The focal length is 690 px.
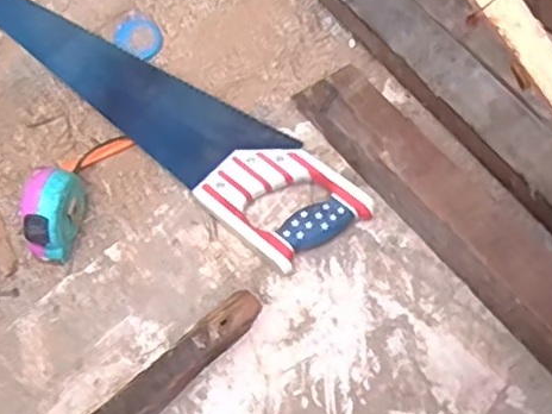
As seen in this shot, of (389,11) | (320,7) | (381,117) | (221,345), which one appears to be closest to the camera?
(221,345)

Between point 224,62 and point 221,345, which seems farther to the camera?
point 224,62

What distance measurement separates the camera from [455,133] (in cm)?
73.0

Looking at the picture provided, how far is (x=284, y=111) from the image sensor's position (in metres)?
0.753

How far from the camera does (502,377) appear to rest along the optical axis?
63.9cm

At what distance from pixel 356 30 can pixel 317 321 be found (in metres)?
0.336

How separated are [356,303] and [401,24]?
29.8cm

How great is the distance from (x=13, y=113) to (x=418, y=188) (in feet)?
1.445

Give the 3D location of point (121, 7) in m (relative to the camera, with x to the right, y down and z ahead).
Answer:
(-0.179, -0.232, 0.805)

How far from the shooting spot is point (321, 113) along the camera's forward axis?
69.3cm

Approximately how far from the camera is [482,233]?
2.019ft

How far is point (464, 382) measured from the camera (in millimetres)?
637

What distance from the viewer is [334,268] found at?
0.682 meters

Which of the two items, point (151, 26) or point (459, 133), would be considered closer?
point (459, 133)

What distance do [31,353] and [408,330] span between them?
35.5 cm

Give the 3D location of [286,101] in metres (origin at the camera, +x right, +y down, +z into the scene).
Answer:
(0.011, -0.116, 0.759)

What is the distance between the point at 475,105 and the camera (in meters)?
0.706

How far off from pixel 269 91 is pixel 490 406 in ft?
1.305

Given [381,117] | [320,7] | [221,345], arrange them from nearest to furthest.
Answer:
[221,345]
[381,117]
[320,7]

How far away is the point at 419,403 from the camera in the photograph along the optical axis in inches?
24.81

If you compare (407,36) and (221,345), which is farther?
(407,36)

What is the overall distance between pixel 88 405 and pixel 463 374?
0.345 m

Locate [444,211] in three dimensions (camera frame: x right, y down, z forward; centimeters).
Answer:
(15.3, 0.4, 62.5)
